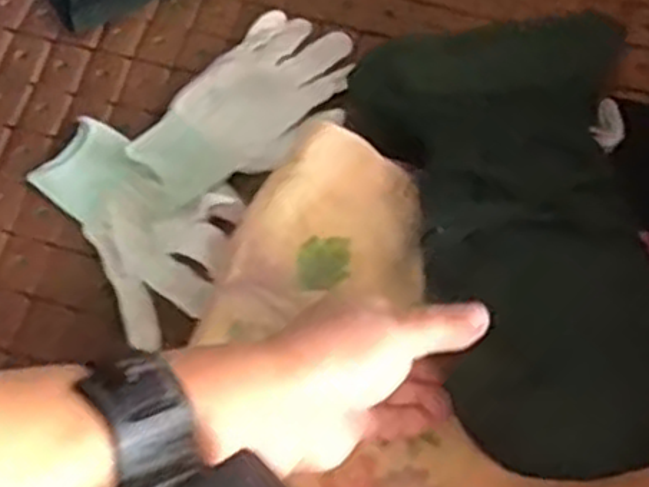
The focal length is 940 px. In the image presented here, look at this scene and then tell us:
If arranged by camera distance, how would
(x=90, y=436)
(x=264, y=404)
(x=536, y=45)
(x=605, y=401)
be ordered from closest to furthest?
(x=90, y=436) → (x=264, y=404) → (x=605, y=401) → (x=536, y=45)

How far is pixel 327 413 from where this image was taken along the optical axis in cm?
41.1

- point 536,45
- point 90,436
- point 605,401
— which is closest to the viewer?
point 90,436

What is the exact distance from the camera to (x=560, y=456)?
51.1cm

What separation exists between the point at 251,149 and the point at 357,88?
3.33 inches

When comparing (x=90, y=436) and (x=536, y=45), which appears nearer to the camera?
(x=90, y=436)

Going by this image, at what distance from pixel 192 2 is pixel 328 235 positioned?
24.1cm

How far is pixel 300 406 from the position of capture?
15.72 inches

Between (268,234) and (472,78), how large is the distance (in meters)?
0.171

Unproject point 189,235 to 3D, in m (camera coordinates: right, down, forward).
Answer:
(-0.085, -0.006, 0.597)

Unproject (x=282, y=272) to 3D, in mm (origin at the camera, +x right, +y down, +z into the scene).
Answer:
(-24, 16, 549)

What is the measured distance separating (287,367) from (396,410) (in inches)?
5.18

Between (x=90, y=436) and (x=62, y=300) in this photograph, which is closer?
(x=90, y=436)

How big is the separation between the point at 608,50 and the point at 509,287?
6.46 inches

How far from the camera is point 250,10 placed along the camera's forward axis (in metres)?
0.705

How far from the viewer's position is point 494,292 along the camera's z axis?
0.536 meters

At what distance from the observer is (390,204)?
590 millimetres

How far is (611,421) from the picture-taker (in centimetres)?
51.0

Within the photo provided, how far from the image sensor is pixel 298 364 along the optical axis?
0.398 metres

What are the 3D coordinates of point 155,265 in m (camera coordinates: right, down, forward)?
(-0.108, 0.013, 0.601)

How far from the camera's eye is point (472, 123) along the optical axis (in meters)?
0.590

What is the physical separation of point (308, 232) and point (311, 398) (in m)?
0.171

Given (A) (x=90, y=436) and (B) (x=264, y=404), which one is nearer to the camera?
(A) (x=90, y=436)
